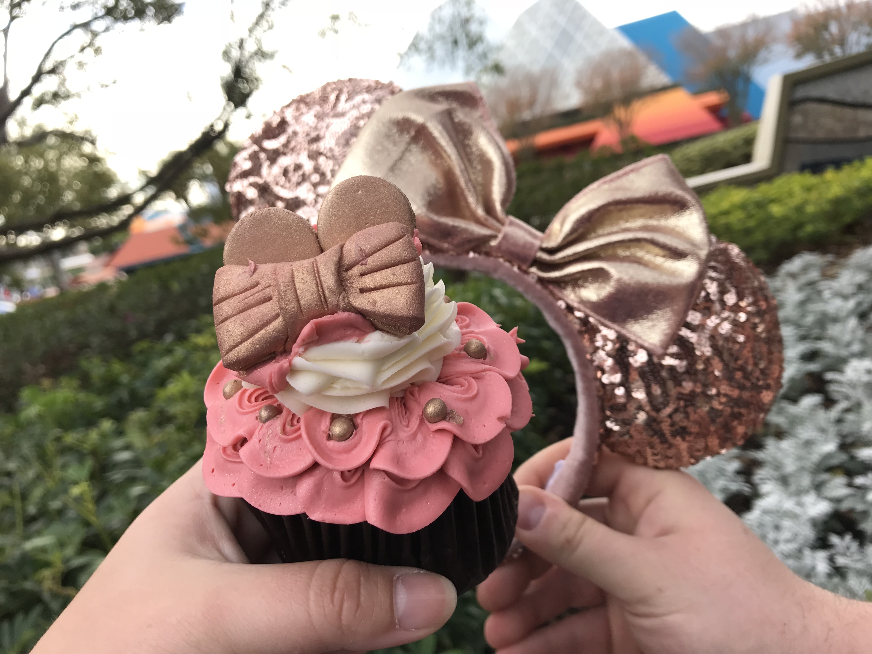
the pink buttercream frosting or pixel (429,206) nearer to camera the pink buttercream frosting
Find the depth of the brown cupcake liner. around 0.179 metres
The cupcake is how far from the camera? around 0.160 metres
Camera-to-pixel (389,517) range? around 0.153 metres
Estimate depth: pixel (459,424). around 0.159 metres
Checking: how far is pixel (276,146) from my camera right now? around 0.235 metres
